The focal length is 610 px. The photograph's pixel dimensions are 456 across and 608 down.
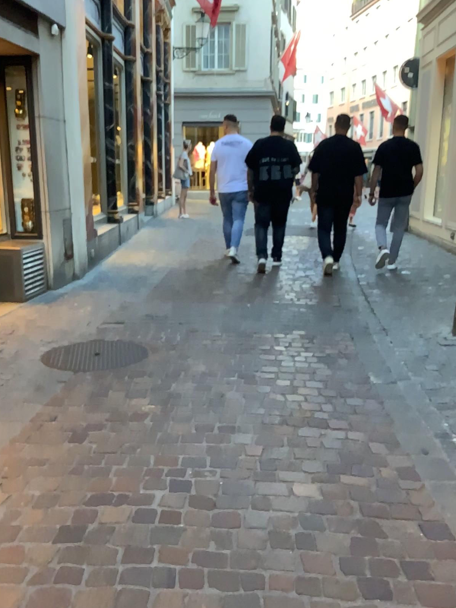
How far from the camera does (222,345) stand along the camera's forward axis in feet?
13.9

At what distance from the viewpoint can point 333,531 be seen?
2.11 metres

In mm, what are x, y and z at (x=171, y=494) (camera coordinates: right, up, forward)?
(-218, -727, 2311)

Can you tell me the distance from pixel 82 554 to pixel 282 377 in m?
1.86

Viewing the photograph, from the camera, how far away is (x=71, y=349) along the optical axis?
4.15 meters

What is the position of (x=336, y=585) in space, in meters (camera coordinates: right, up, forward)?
(0.33, -0.85, 1.84)

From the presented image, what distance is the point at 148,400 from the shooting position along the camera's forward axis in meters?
3.22

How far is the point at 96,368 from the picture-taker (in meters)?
3.73

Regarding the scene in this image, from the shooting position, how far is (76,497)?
2.29m

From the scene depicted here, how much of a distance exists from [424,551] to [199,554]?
75 cm

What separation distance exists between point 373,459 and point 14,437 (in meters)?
1.64

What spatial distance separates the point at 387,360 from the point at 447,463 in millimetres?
1371

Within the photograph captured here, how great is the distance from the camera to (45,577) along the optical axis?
5.98ft

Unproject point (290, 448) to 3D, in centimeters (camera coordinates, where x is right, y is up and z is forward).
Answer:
(28, -64, 271)

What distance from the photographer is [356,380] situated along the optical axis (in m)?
3.58

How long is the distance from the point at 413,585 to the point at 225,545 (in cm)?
60

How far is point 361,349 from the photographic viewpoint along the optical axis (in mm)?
4214
